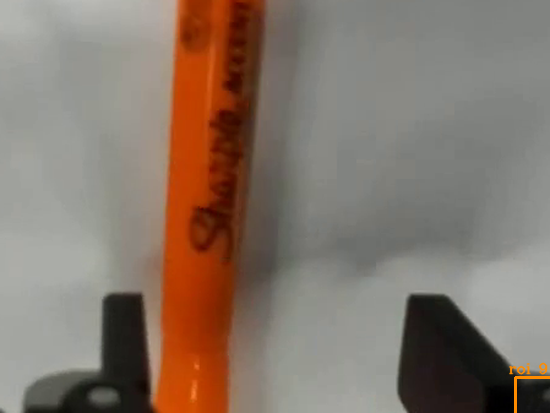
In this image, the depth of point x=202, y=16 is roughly 0.18 meters.
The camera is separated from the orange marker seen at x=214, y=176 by 0.19 meters.
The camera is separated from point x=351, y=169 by 0.21 meters.
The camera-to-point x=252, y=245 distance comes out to 0.22 meters.
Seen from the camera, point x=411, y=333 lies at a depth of 0.17 meters.
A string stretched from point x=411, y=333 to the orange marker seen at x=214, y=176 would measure 0.05 meters.
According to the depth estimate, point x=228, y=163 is 0.19 meters from the camera.
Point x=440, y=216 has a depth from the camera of 0.21 meters.
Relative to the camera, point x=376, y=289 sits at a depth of 0.22 meters.
